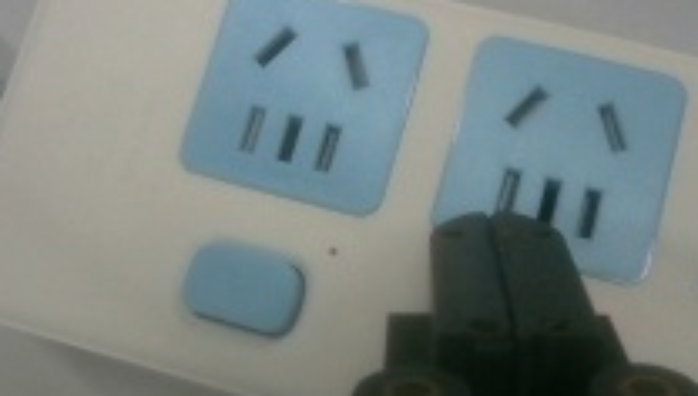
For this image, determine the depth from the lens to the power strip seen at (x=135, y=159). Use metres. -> Relative to the camera, the power strip seen at (x=135, y=159) sits at a depth of 0.122 m.
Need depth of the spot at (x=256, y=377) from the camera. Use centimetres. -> The distance between the lens and the spot at (x=256, y=377) is 11.3 cm.
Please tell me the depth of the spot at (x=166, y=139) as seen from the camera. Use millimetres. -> Along the camera's viewing axis, the spot at (x=166, y=139) is 122 mm out.
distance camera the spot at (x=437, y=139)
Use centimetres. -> The range from the camera to the spot at (x=437, y=139) is 11.5 cm.
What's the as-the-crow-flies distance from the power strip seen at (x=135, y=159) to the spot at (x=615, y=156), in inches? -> The vector from the power strip seen at (x=135, y=159) to the spot at (x=615, y=156) has a length of 3.0 in.
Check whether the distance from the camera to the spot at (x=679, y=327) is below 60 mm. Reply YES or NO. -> NO
